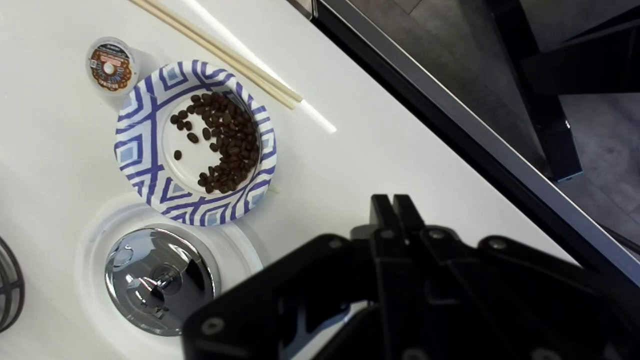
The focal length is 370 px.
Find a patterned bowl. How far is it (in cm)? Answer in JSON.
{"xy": [161, 176], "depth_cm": 36.4}
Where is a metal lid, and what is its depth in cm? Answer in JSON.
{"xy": [161, 278], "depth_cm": 39.7}
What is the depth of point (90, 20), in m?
0.373
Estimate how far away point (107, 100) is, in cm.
37.8
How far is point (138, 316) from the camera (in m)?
0.411
